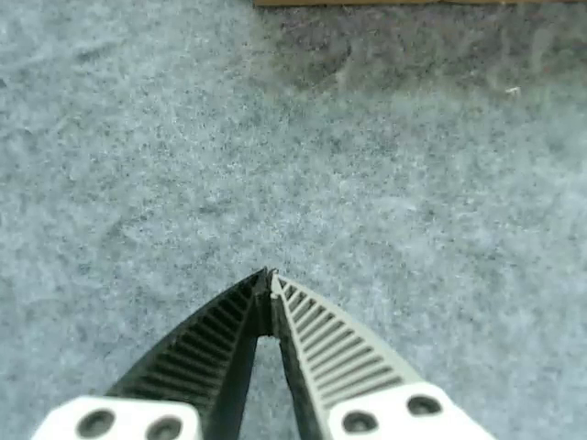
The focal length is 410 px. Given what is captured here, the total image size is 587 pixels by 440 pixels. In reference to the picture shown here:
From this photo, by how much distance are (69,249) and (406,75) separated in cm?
13.1

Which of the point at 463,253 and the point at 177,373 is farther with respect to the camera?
the point at 463,253

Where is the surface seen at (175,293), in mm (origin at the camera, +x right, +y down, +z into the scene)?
(-40, 25, 140)

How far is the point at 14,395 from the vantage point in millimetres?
142

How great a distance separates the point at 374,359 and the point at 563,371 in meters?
0.08

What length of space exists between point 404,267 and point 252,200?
55 mm

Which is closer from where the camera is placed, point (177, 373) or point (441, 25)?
point (177, 373)

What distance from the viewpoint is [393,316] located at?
13.4 cm

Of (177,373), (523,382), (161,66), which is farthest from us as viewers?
(161,66)

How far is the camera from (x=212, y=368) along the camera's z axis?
8.7 centimetres

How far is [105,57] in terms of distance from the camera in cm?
15.1

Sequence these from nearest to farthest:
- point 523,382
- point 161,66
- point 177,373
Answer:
point 177,373, point 523,382, point 161,66

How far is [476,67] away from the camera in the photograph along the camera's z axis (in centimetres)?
13.9

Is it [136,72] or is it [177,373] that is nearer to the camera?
[177,373]

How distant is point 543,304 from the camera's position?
0.13 m

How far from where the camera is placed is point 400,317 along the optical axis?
0.438ft

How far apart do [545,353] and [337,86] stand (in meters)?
0.11

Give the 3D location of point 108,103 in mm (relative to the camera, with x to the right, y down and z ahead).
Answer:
(-66, -42, 149)

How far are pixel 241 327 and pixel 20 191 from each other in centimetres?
10.4

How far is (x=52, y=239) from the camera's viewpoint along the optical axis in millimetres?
146

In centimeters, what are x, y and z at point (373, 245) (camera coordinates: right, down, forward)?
(2.7, 0.8, 13.7)

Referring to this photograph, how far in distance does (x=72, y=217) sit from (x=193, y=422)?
0.344 ft

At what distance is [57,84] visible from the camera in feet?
0.50
